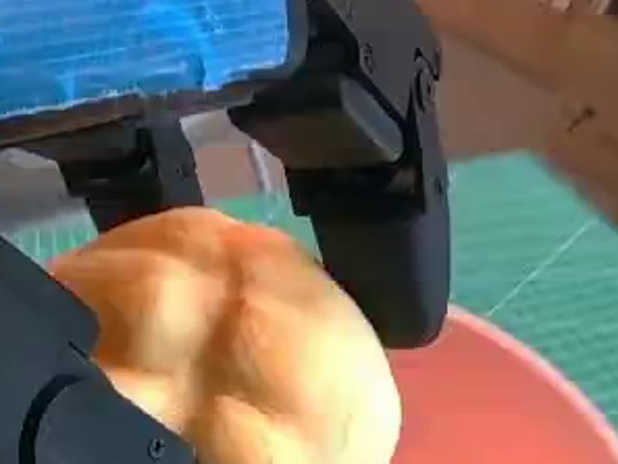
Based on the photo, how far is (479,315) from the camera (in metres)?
0.417

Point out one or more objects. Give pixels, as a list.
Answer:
- bread (215, 402)

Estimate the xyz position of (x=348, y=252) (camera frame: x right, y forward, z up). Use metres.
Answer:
(0.007, 0.147, -0.004)

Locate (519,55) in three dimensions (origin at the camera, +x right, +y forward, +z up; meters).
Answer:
(0.602, 2.348, 0.508)

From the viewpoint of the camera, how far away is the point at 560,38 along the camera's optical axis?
7.173 ft

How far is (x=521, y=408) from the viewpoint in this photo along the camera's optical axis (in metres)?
0.256

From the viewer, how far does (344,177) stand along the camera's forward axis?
14.3cm

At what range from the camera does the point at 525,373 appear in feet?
0.835

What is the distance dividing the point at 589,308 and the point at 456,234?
8.8cm

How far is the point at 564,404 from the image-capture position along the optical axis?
244 mm

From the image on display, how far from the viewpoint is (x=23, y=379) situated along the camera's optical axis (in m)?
0.086

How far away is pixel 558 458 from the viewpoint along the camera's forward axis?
244 millimetres

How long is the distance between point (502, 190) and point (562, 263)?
3.19 inches
